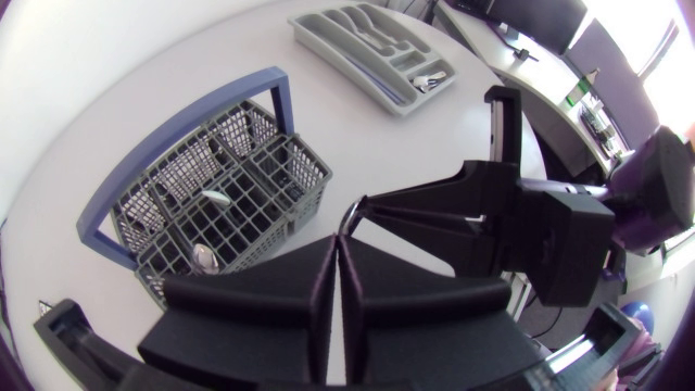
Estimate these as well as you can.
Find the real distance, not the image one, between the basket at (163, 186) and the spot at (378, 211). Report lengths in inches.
That's roughly 8.5 inches.
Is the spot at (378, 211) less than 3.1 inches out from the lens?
no
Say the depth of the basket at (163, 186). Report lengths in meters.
It's about 0.211 meters away.
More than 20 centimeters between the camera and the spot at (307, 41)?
yes
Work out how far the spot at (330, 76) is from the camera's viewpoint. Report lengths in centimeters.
Somewhere near 48.7 centimeters.
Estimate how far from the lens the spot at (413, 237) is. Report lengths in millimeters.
Around 135 millimeters.
